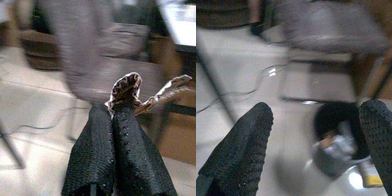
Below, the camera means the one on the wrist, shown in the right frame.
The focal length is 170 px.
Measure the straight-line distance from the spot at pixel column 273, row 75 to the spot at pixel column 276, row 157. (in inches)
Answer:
Around 21.9 in, point to point.
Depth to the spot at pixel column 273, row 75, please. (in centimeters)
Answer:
I'd say 112.9 cm.
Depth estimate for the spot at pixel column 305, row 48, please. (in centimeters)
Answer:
70.0 cm, roughly.
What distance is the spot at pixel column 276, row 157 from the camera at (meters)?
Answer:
It's 0.798 m away.
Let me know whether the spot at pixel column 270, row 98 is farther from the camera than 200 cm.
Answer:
no
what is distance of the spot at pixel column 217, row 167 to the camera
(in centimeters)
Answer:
Roughly 5.7 cm from the viewpoint.
